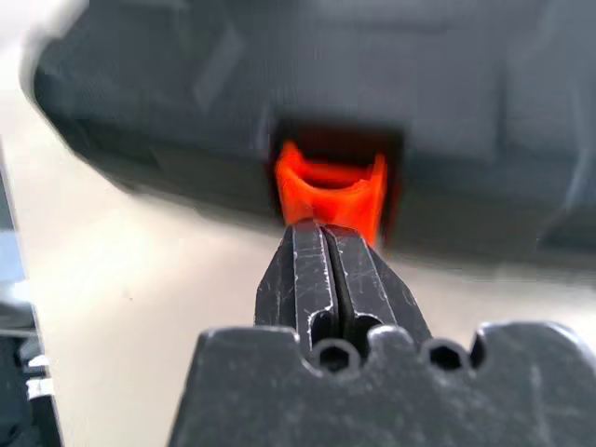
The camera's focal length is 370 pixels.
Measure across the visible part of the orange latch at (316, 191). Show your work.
True size ≈ 3.0 cm
Edges: (277, 186), (383, 200)
Apparent size = √((383 − 277)² + (200 − 186)²) = 107 px
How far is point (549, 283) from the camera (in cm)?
12.5
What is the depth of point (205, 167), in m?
0.117
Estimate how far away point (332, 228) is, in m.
0.093
